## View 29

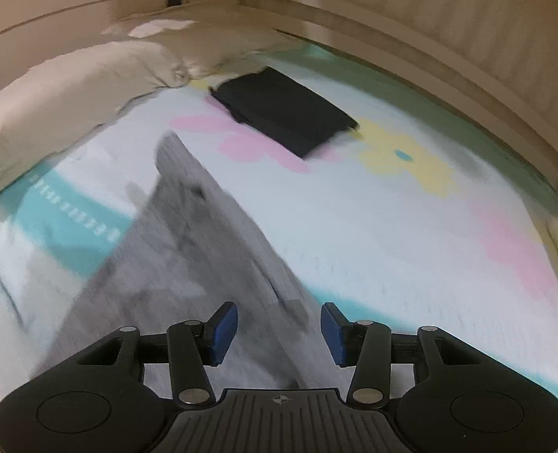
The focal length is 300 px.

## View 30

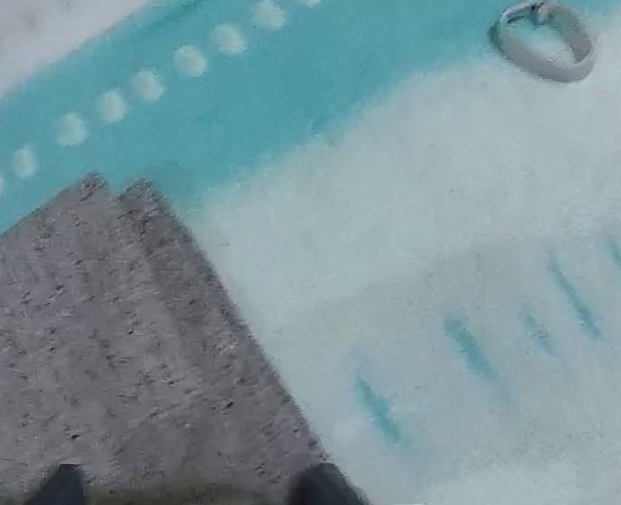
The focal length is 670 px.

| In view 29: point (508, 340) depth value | 35 cm |
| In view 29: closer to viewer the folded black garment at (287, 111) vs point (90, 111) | point (90, 111) |
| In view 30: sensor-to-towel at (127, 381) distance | 18 cm |
